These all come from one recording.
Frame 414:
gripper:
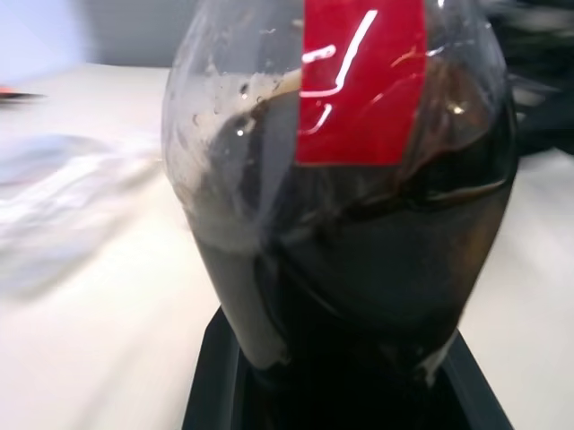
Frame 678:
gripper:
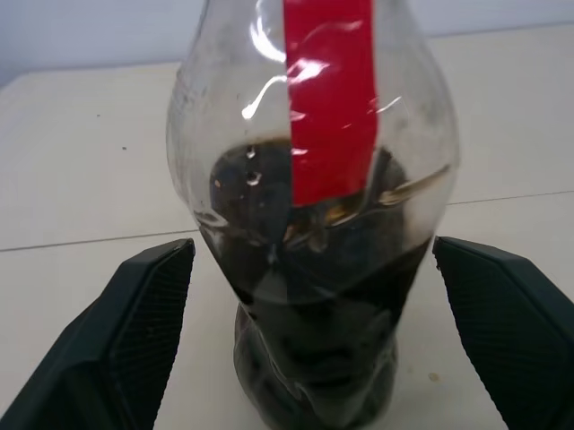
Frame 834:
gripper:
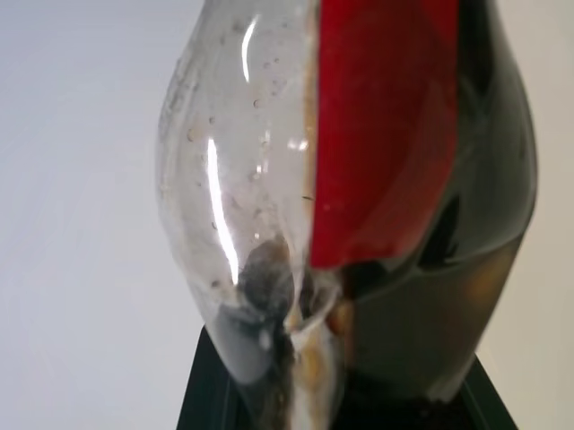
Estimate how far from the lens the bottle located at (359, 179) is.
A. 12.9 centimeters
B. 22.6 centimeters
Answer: A
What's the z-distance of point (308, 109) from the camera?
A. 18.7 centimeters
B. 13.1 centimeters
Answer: B
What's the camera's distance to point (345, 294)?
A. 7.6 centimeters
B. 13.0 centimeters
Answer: A
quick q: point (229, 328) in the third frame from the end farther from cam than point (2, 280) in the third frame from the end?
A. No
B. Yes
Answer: A
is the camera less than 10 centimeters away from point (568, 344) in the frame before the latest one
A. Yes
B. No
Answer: A
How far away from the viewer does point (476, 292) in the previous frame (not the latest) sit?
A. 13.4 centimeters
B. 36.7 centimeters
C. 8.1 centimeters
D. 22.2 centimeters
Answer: C
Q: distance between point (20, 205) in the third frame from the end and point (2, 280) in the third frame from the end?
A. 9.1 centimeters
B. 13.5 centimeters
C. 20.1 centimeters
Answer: A
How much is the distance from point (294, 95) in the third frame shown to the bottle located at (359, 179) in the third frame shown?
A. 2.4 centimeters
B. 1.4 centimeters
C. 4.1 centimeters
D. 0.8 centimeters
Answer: C
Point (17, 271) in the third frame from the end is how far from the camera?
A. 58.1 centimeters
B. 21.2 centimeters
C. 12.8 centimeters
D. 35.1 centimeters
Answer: B
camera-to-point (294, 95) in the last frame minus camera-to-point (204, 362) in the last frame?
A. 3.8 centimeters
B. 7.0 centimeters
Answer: B
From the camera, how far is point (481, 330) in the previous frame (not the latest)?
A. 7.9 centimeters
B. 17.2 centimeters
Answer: A
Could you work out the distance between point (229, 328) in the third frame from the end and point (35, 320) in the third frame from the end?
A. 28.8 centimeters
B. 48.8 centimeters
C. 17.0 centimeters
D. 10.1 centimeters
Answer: C
